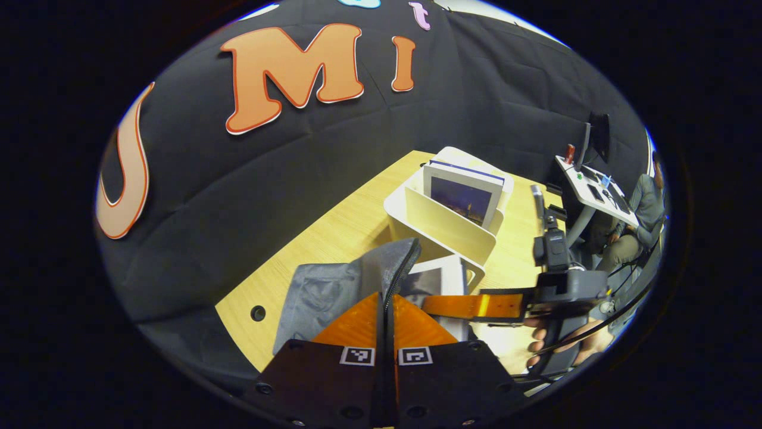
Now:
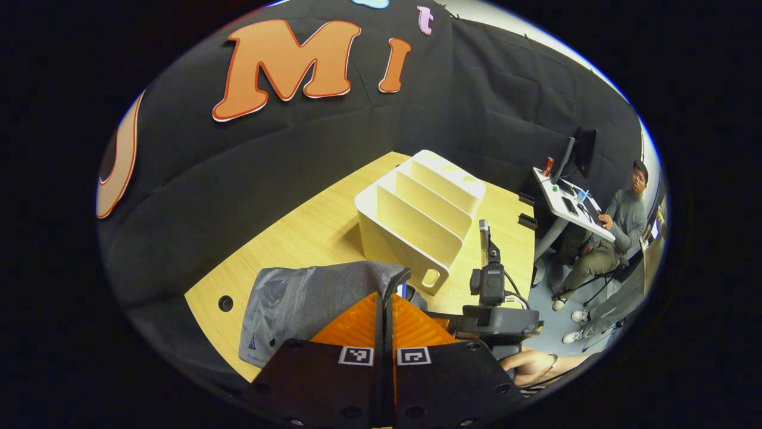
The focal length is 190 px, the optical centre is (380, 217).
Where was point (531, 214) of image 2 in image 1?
[560, 205]
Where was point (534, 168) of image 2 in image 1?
[557, 156]
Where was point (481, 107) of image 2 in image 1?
[495, 98]
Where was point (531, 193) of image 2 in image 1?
[557, 182]
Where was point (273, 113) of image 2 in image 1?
[289, 121]
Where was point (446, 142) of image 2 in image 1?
[467, 137]
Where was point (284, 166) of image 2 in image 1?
[308, 174]
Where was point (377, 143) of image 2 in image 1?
[398, 143]
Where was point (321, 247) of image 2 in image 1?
[352, 252]
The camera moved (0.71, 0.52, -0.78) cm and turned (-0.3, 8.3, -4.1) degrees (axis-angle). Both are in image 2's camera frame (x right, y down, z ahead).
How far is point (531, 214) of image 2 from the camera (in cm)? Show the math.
Same point in image 1: (560, 205)
Lens distortion: too large to triangulate
Depth by eye ≈ 64.0 cm
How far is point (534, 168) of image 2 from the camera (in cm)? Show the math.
Same point in image 1: (557, 156)
Lens distortion: too large to triangulate
Depth by eye ≈ 94.8 cm
